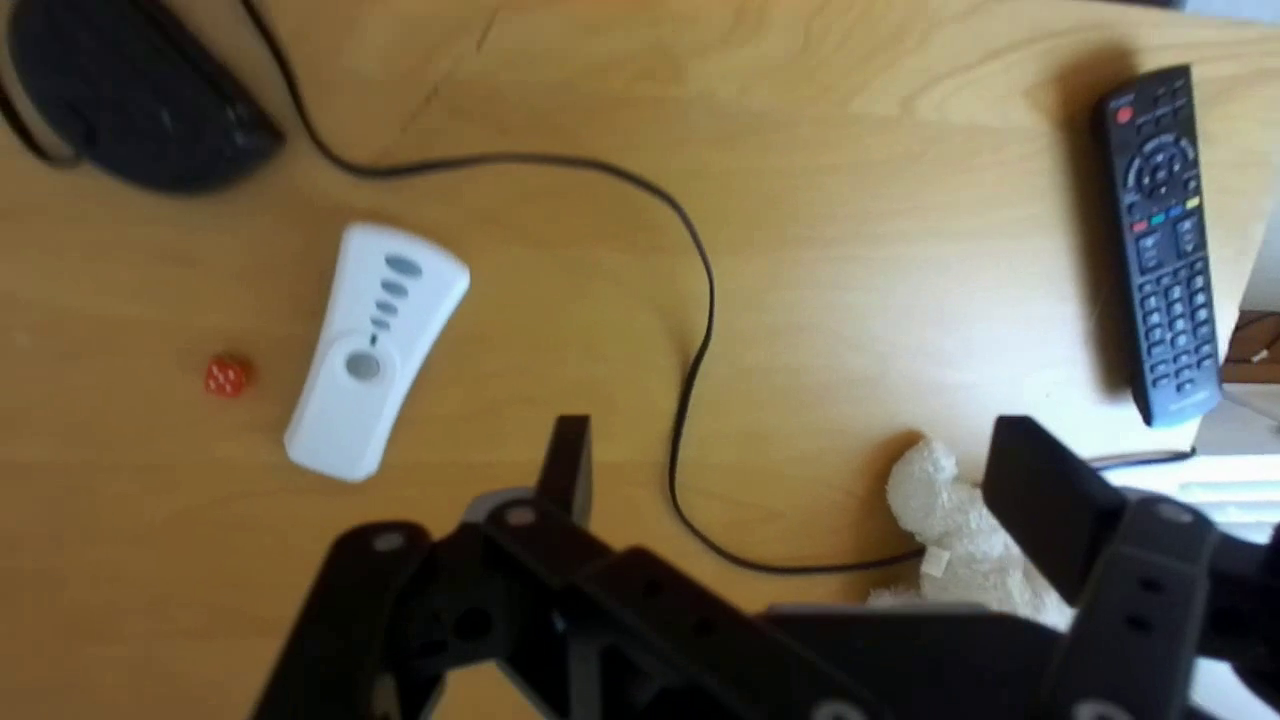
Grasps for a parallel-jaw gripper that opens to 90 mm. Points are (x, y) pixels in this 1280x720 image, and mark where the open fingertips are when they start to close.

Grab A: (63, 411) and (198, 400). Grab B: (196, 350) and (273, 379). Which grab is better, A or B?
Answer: B

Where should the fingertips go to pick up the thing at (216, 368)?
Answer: [[198, 344], [266, 398]]

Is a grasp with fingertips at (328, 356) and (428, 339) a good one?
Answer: No

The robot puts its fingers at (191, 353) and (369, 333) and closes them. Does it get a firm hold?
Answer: No

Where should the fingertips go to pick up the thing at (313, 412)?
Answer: [[304, 320], [436, 377]]

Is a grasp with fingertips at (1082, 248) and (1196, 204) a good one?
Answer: Yes

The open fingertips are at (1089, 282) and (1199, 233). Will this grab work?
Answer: Yes

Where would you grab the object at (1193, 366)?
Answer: [[1074, 275], [1213, 236]]

